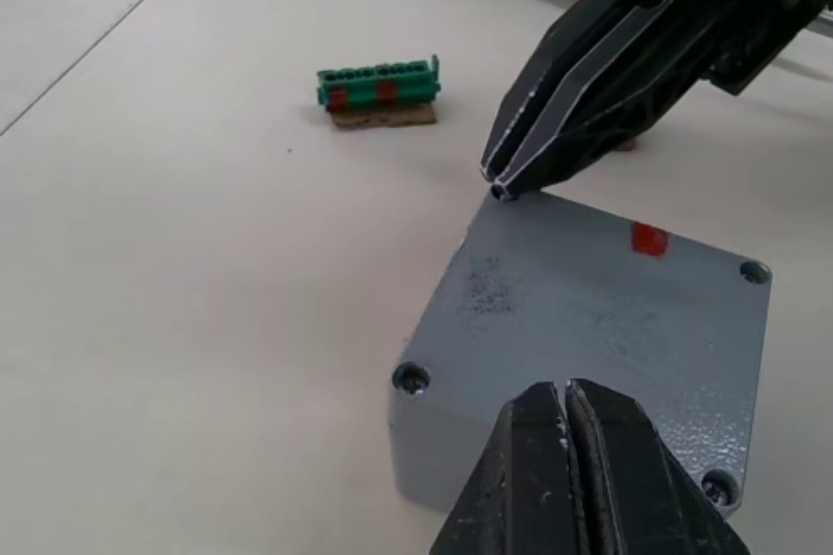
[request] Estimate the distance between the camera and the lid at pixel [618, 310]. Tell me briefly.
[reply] Around 14.7 cm.
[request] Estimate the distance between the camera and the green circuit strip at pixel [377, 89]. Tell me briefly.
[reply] Around 24.4 cm.
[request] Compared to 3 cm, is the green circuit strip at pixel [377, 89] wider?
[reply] no
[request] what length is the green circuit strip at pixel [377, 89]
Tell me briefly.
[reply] 4.5 cm end to end.
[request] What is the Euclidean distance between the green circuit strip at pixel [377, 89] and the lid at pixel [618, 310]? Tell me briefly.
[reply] They're about 14.9 cm apart.
